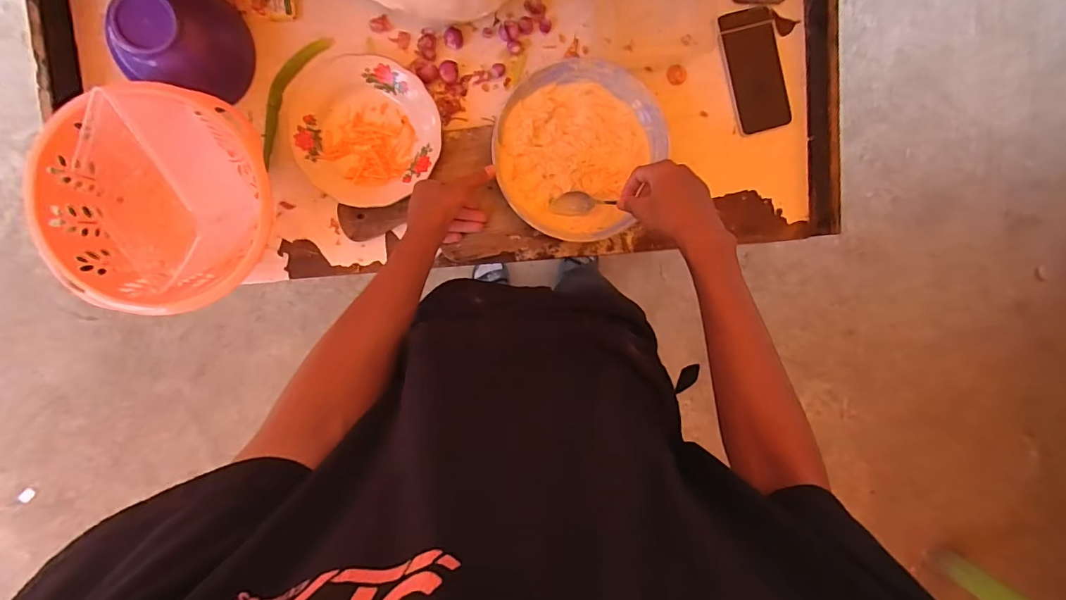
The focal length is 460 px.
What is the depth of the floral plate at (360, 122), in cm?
59.3
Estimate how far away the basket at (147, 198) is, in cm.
55.2
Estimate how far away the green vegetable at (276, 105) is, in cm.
58.7
